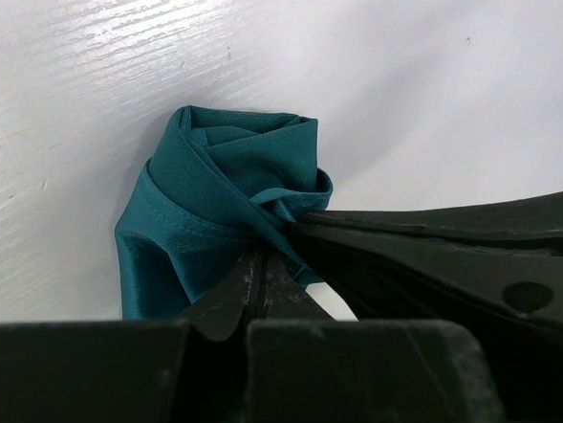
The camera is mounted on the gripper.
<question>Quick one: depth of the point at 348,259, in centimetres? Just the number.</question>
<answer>11.7</answer>
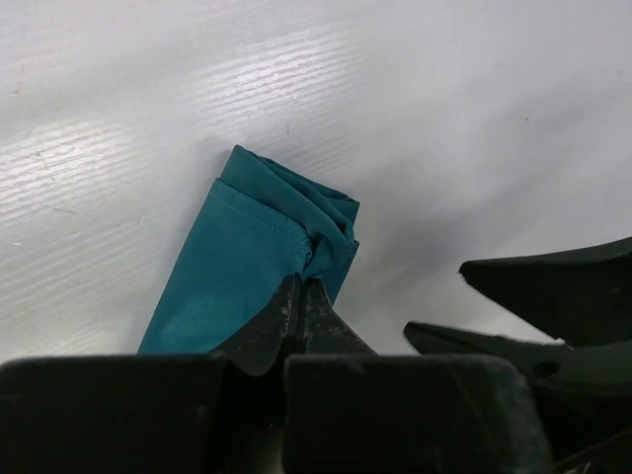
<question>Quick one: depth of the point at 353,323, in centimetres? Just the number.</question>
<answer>24.5</answer>
